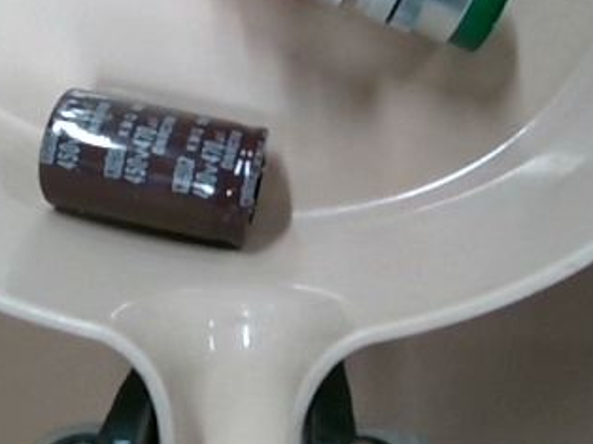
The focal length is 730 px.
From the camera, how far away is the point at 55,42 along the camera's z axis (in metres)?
0.21

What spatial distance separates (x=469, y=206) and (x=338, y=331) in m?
0.06

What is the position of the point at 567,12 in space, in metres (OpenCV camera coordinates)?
(0.074, -0.057, 0.196)

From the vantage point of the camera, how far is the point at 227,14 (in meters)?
0.20

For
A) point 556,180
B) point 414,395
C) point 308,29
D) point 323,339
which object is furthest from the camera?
point 414,395

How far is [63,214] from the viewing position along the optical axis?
0.641ft

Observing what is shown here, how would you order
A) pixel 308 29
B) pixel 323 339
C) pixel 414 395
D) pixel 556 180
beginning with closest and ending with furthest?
pixel 323 339 → pixel 556 180 → pixel 308 29 → pixel 414 395

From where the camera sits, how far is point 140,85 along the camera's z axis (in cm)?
20.9

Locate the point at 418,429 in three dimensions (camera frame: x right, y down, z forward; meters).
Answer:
(0.052, 0.088, 0.323)

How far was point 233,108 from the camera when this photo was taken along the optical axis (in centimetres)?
20.9

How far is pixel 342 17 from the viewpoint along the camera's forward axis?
0.20 metres

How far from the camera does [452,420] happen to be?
12.66 inches

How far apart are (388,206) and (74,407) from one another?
19.8 cm

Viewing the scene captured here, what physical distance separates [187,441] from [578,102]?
0.13m

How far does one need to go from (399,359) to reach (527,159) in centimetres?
15.1

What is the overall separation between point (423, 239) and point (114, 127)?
0.08 meters

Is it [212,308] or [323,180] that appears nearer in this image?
[212,308]

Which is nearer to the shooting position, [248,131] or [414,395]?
[248,131]

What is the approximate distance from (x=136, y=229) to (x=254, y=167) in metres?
0.04

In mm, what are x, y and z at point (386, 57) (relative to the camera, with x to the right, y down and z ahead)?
(25, -47, 204)

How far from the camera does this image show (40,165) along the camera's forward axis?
0.617 ft

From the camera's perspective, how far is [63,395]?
0.33 metres

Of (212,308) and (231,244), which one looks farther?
(231,244)
